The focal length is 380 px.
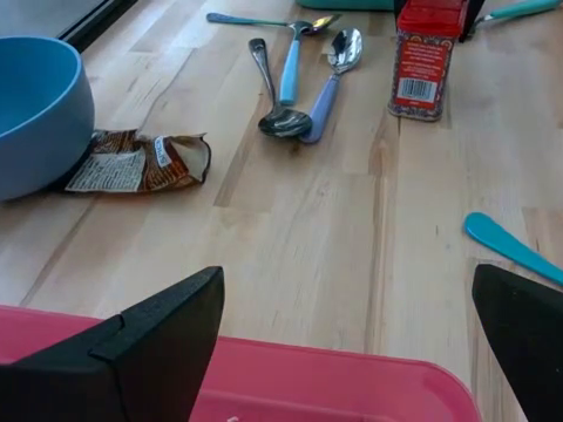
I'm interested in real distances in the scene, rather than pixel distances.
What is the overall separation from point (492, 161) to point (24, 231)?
351 mm

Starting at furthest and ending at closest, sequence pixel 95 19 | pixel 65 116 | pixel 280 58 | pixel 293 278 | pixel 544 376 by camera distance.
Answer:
pixel 95 19 > pixel 280 58 > pixel 65 116 > pixel 293 278 > pixel 544 376

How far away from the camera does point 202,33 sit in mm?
457

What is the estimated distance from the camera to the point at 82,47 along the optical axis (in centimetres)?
45.3

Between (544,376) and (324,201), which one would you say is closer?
(544,376)

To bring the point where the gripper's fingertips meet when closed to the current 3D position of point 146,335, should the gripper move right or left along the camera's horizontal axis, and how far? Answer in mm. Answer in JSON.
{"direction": "left", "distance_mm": 44}

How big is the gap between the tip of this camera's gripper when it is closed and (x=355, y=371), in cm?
7.1

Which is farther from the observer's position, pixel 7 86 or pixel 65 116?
pixel 7 86

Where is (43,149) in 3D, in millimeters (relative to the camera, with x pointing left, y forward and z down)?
(156, 265, -41)

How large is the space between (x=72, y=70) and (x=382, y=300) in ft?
0.957

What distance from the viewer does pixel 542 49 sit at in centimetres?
37.3

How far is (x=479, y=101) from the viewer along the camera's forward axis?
1.080 feet

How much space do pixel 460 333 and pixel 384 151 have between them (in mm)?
153

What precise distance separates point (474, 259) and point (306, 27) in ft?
1.045

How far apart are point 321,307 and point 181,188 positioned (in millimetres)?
146

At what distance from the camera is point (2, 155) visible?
0.814ft

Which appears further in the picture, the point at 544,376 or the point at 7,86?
the point at 7,86

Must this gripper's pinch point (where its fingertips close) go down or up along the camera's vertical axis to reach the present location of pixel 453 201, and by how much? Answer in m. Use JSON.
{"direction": "up", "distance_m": 0.027}

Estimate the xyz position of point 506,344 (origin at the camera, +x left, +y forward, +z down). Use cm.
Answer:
(-5.4, 8.7, 3.2)

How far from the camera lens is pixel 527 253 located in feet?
0.742

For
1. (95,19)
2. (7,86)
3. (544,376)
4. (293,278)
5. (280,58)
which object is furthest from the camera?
(95,19)

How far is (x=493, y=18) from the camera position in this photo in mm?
410

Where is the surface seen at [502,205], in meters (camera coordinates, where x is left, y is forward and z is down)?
(-0.156, 0.254, -0.004)

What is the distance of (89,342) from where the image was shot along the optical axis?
67 millimetres

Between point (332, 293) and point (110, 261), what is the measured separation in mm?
148

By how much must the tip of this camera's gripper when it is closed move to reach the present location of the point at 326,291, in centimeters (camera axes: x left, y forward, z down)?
(-0.8, 12.1, 2.9)

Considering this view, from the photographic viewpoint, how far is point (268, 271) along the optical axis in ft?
0.797
